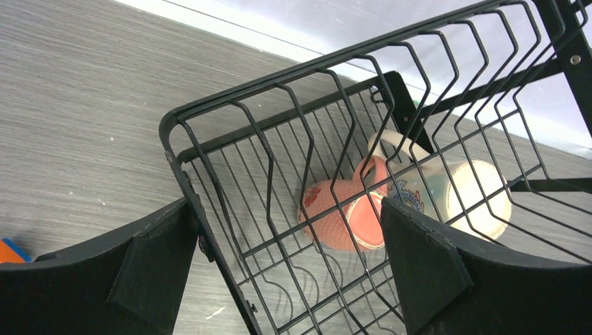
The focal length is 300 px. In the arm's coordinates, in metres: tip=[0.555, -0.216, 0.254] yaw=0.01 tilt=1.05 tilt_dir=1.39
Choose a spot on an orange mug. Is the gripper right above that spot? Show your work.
Orange mug: at (329, 227)
Going straight down, the gripper lands at: (234, 210)
Offset right in the picture ~ 0.081 m
Offset up in the picture ~ -0.017 m
Picture right, in the arm's axes = (cos(yaw), sin(yaw)) = (cos(0.01), sin(0.01)) = (1.000, 0.010)
Picture up, in the arm's axes = (-sin(yaw), cos(yaw)) = (-0.010, 1.000)
Move = offset right * picture right + offset up * picture up = 0.081 * (1.000, 0.010) + (-0.017) * (-0.010, 1.000) = (0.081, -0.016) m
New position = tip + move = (0.555, -0.216) + (0.081, -0.016) = (0.636, -0.232) m
Length of the move = sqrt(0.081**2 + (-0.016)**2) = 0.083 m
Lined up (within 0.02 m)? 0.083 >= 0.02, so no
